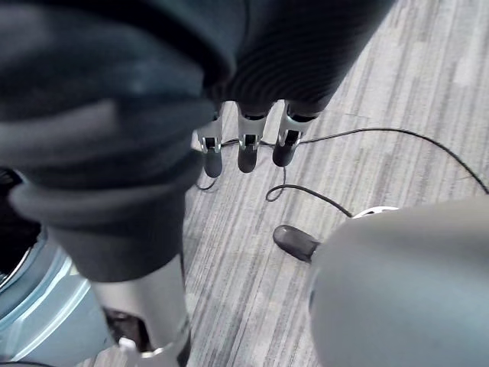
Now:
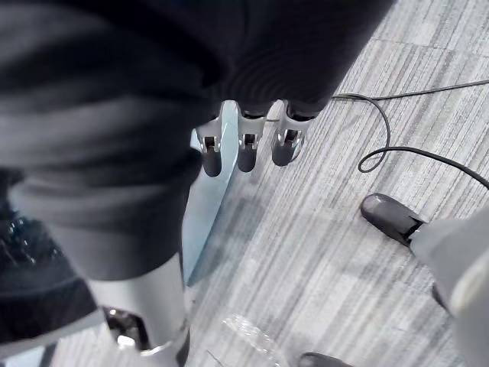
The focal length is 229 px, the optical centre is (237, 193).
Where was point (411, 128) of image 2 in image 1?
[304, 166]
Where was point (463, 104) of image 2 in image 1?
[336, 147]
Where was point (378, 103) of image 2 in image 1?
hidden
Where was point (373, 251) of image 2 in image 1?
[291, 267]
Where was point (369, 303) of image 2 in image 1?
[294, 314]
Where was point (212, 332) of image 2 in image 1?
out of view
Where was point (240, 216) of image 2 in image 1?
hidden
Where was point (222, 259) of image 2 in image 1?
hidden
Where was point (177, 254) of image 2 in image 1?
on the gripper
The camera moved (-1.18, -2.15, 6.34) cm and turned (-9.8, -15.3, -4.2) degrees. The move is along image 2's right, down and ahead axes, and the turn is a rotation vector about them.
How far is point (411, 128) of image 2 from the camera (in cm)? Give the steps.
In image 1: (304, 166)
Lens distortion: small
With the camera's turn undone = (304, 166) rotated by (9.8, 15.3, 4.2) degrees = (386, 127)
Shift in x = 386 − 411 = -25 px
Pixels from centre = 386 − 237 = 149 px
Depth = (focal length × move right − pixels from centre × move ahead) ÷ shift = (229 × (-1.18) − 149 × 6.34) ÷ (-25) = (-270.22 − 944.66) ÷ (-25) = -1214.88 ÷ (-25) = 48.6 cm
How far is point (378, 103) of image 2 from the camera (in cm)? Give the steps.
In image 1: hidden, so can't triangulate
Depth ≈ 52.6 cm
